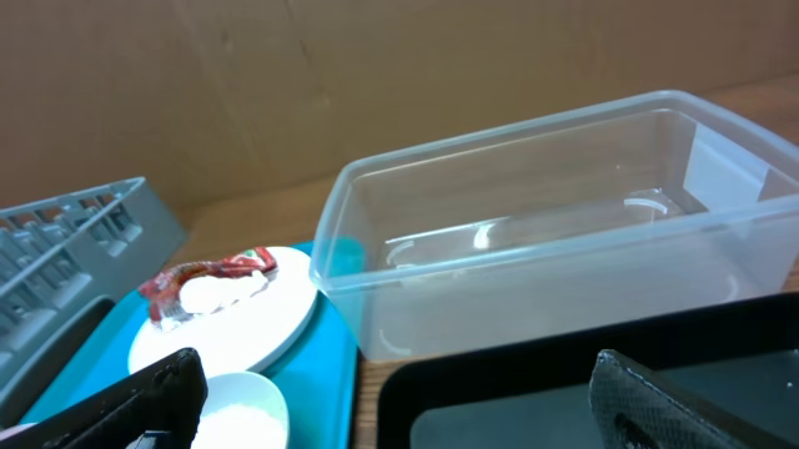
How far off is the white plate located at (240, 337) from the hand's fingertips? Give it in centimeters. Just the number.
33

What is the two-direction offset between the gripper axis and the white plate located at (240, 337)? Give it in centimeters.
left 15, then down 18

